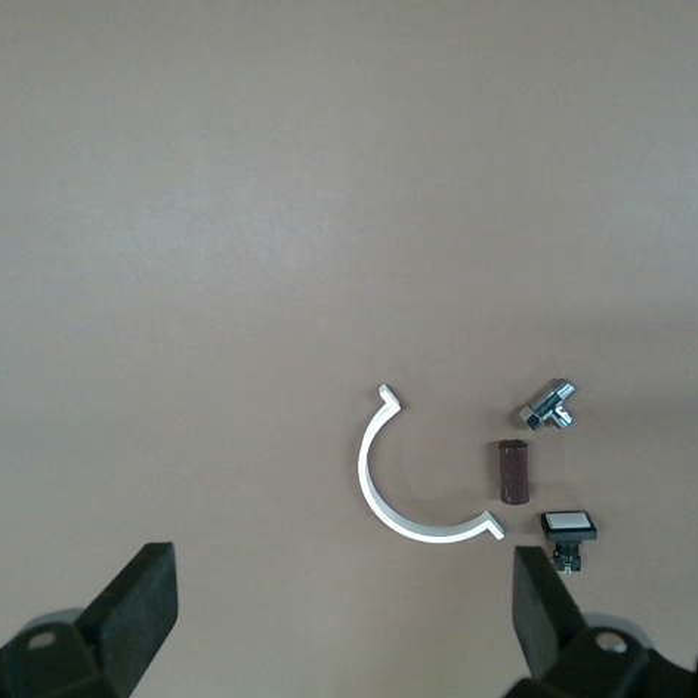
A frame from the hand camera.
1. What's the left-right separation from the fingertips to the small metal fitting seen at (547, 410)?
Close to 177 mm to the right.
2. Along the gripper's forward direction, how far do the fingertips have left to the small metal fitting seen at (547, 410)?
408 mm ahead.
